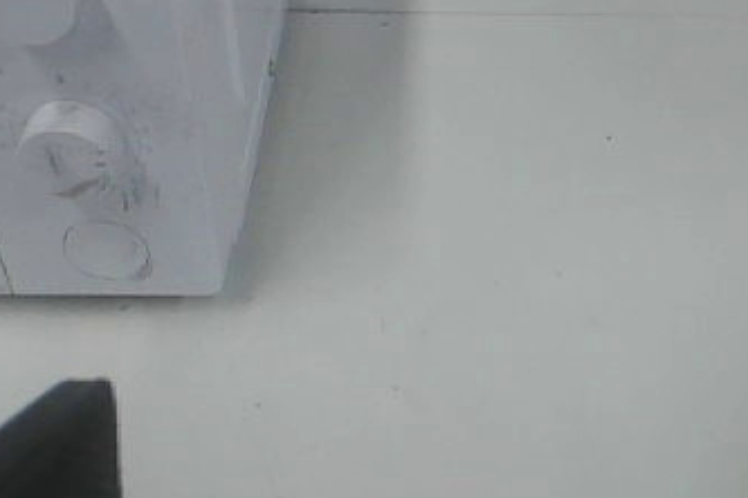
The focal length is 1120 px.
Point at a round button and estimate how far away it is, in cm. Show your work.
Pixel: (108, 252)
Edges: (64, 251), (147, 251)
Apparent size = 147 − 64 = 83 px
Physical size ≈ 3.5 cm
Depth = focal length × physical size / apparent size = 1120 × 3.5 / 83 = 47.2 cm
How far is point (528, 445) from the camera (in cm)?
46.1
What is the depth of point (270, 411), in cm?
47.2
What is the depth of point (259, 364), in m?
0.491
